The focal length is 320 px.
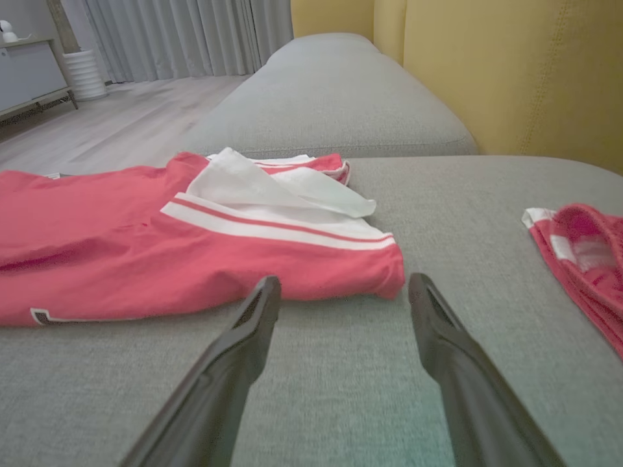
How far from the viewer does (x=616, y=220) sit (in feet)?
0.59

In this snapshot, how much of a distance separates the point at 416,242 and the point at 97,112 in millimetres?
2845

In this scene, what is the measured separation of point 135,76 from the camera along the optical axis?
3435mm

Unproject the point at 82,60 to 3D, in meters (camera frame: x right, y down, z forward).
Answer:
(-1.792, -1.356, 2.716)

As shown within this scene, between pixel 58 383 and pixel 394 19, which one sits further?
pixel 394 19

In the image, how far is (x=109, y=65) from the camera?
3398mm

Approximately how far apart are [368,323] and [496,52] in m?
0.58

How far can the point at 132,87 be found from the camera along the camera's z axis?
3.20 m

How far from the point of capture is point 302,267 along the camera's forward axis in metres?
0.18

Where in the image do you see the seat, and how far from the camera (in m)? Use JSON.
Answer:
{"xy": [487, 233], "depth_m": 0.227}

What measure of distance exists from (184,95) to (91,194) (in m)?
2.67

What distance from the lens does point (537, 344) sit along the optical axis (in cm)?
15.0

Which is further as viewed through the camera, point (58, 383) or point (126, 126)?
point (126, 126)

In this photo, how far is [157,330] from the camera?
0.18m

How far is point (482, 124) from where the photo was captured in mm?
574

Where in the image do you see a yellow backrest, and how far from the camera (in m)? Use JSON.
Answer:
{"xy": [540, 77], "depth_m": 0.444}

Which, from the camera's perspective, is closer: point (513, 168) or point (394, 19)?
point (513, 168)

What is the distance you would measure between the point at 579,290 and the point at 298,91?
2.252 feet

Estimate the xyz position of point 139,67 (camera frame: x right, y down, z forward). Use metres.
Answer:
(-1.683, -1.622, 3.387)
